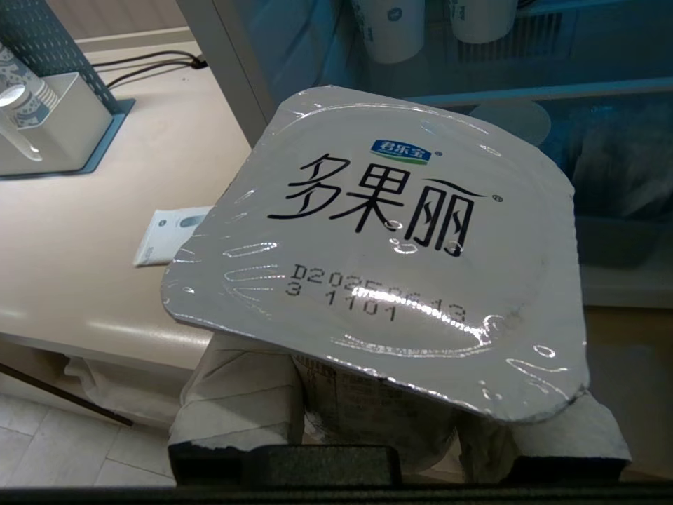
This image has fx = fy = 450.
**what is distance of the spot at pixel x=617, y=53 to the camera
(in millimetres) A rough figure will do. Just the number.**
431

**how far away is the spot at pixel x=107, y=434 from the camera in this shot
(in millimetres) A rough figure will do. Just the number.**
1495

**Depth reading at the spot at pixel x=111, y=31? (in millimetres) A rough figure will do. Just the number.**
1022

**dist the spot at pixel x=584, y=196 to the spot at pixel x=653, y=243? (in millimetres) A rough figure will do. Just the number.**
65

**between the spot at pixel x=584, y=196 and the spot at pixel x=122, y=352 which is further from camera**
spot at pixel x=122, y=352

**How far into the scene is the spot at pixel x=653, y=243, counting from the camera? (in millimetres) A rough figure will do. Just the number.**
369

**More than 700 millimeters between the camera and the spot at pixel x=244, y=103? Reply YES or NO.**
NO

